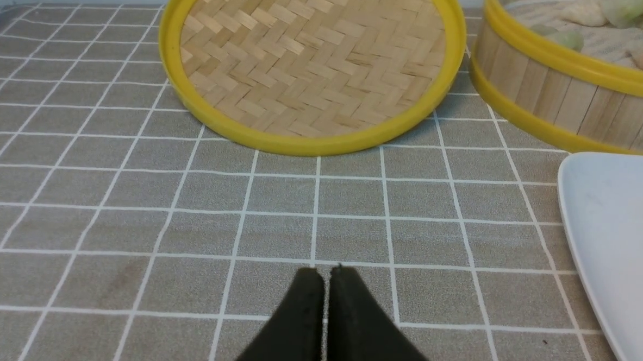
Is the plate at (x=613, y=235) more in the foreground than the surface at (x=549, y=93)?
Yes
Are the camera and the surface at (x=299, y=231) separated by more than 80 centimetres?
No
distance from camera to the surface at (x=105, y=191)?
Depth: 33.8 centimetres.
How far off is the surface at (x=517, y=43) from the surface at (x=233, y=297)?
Straight line: 27.9 centimetres.
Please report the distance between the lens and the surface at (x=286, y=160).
Looks like 36.5 centimetres.
